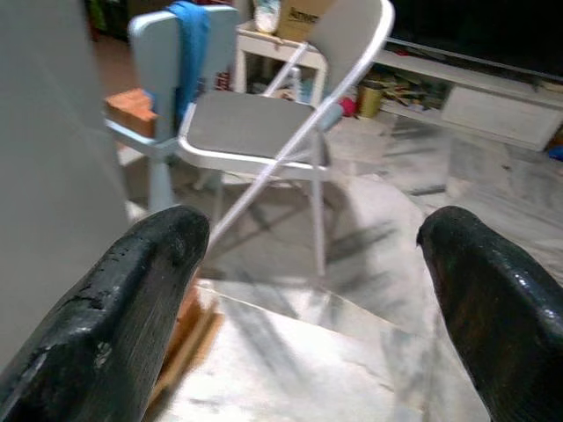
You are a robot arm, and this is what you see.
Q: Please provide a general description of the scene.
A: The photo shows an indoor room with a pale, marbled floor, viewed between two dark gripper fingers. A grey folding chair with a light frame stands near a light blue chair that has a blue cloth draped over it. Behind them are a low white cabinet with a dark screen above it and various cluttered items.
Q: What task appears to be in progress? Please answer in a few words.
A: Unclear; the open gripper holds nothing.
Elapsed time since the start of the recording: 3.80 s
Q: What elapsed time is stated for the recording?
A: The stated elapsed time is 3.80 s.
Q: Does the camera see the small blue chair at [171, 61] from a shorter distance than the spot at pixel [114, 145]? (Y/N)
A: N.
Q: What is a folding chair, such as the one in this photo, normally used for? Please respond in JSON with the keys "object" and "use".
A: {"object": "folding chair", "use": "providing a portable seat that can be folded away for storage"}
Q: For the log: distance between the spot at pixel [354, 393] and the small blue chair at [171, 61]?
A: 90.6 centimeters.
